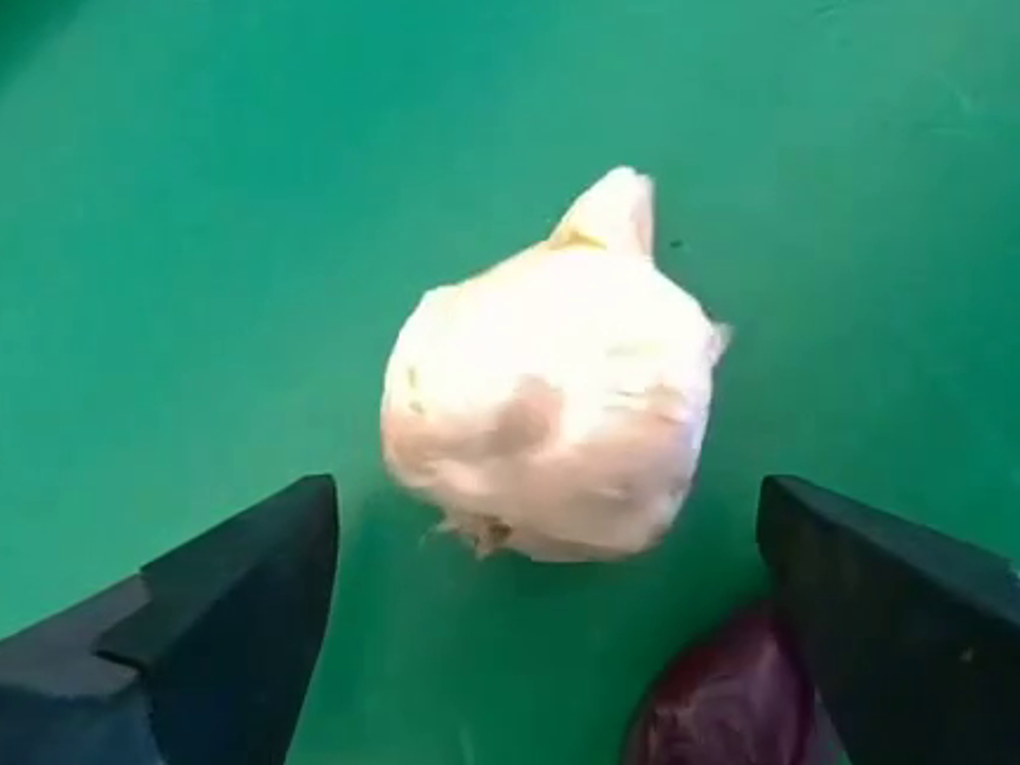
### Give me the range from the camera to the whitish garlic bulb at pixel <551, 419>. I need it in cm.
9.3 centimeters

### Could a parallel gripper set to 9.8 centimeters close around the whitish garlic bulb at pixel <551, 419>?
yes

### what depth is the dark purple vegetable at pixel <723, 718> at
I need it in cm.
10.4 centimeters

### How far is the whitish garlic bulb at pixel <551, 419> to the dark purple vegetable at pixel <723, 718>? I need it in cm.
4.9 centimeters

